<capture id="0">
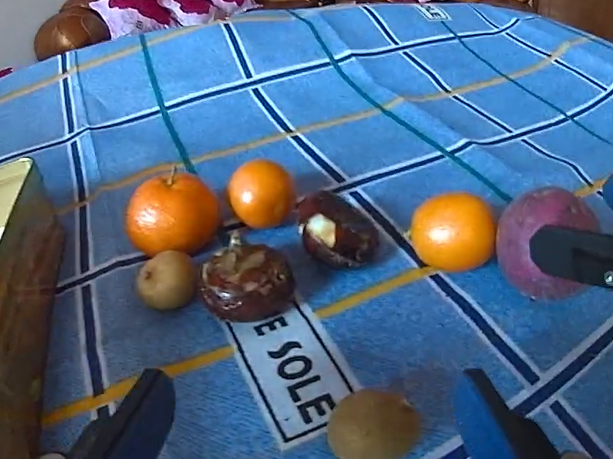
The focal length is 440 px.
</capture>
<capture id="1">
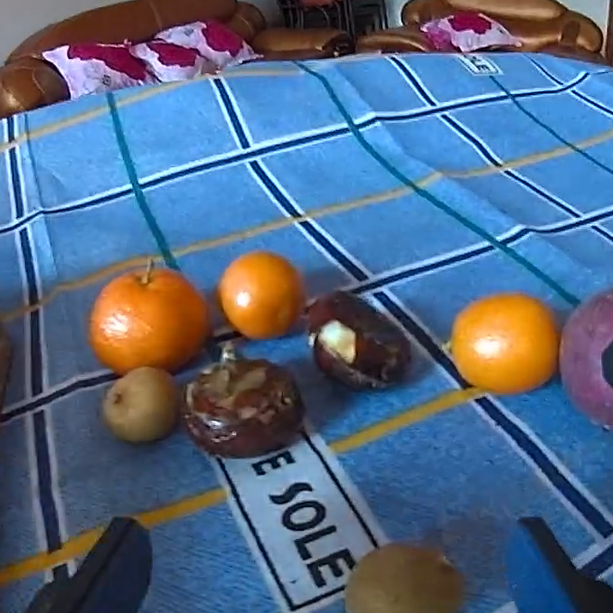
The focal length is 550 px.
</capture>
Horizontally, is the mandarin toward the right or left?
left
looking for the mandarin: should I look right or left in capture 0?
left
